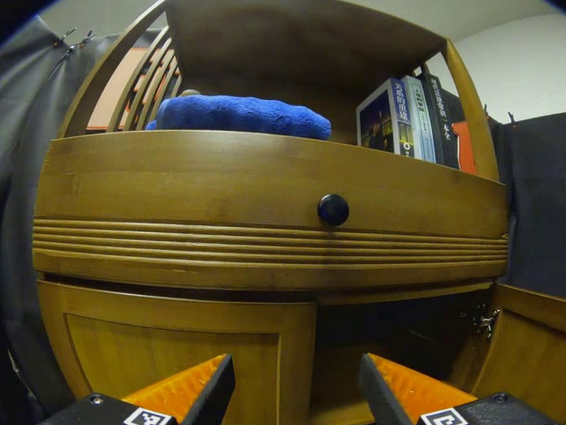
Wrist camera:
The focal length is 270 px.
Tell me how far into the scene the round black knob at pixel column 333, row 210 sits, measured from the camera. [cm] approx. 18.6 cm
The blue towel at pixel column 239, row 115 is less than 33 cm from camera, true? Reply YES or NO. YES
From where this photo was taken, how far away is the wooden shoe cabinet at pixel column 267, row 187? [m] approx. 0.198 m
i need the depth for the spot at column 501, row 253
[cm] approx. 23.3 cm
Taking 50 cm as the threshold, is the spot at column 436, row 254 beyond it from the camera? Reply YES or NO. NO
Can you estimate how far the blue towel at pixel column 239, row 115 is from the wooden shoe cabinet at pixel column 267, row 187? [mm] approx. 87 mm
